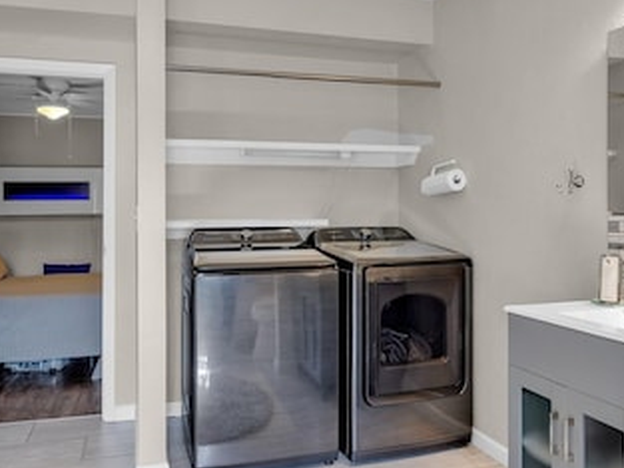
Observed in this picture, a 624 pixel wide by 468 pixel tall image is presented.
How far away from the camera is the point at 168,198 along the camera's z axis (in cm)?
355

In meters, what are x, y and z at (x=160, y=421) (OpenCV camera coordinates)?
(-0.73, 0.89, 2.70)

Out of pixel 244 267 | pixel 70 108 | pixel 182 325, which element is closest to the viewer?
pixel 244 267

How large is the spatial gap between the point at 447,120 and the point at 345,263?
3.55 ft

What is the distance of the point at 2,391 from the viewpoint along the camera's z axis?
13.5ft

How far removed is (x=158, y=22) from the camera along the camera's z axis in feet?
8.97

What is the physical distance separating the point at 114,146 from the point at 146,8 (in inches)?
42.4

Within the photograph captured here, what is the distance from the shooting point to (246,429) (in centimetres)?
277

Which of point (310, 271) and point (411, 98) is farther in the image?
point (411, 98)

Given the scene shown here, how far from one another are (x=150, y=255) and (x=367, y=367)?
1211 millimetres

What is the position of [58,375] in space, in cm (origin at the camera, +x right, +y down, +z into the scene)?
(-206, 115, 458)

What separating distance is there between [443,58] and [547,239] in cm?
138

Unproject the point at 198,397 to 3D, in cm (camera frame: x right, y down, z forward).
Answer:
(-54, 78, 270)

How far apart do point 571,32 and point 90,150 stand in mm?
5741

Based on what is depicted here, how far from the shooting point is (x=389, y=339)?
9.89 ft

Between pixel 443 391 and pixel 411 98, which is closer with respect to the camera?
pixel 443 391

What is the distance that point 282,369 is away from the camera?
2834 mm

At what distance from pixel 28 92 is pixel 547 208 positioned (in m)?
4.94

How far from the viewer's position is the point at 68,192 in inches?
263

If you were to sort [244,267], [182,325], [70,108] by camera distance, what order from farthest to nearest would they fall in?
[70,108] → [182,325] → [244,267]

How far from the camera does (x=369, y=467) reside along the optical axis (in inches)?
114

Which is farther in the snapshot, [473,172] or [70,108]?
[70,108]

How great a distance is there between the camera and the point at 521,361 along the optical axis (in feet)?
6.85
